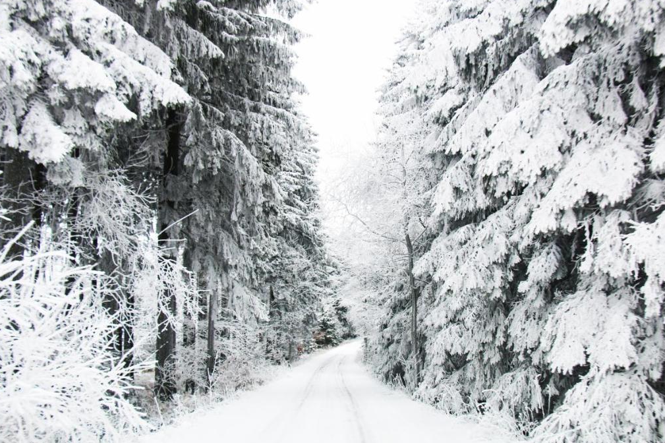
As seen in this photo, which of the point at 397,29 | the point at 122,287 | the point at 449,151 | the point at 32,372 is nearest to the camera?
the point at 32,372

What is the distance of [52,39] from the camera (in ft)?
19.5

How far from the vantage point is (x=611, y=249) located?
18.0 feet

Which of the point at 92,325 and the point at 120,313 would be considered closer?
the point at 92,325

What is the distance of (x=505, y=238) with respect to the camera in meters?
8.50

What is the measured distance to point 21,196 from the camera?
23.1 feet

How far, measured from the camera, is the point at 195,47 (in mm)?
8960

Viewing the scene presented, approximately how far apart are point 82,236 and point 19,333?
3425 mm

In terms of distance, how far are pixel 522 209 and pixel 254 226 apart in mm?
7217

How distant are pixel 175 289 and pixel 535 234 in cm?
619

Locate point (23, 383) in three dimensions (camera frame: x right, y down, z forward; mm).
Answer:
(-2597, 1368, 4007)

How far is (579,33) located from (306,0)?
7.56 m

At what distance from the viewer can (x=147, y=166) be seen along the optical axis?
10.7 m

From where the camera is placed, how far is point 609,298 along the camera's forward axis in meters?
5.78

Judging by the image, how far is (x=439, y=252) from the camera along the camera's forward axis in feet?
37.8

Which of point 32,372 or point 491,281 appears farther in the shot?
point 491,281

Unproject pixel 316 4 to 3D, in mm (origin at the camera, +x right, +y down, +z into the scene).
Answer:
(-381, -5381, 11466)

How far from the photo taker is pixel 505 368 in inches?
381

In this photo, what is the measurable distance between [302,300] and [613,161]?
77.0ft

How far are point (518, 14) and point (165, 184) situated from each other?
8.50 metres

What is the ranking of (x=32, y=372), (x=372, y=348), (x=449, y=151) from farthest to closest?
1. (x=372, y=348)
2. (x=449, y=151)
3. (x=32, y=372)

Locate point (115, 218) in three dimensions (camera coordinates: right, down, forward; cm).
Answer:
(-373, -5, 812)

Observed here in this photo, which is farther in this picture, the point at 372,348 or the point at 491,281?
the point at 372,348
